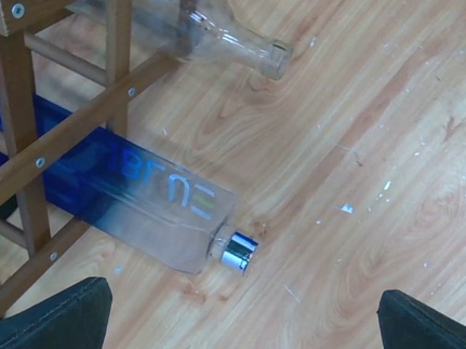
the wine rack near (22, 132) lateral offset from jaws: 14 cm left.
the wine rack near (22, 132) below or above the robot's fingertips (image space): Above.
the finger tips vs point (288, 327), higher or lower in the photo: Higher.
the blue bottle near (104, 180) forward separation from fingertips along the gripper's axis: 18 cm.
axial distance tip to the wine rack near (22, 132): 16 cm.
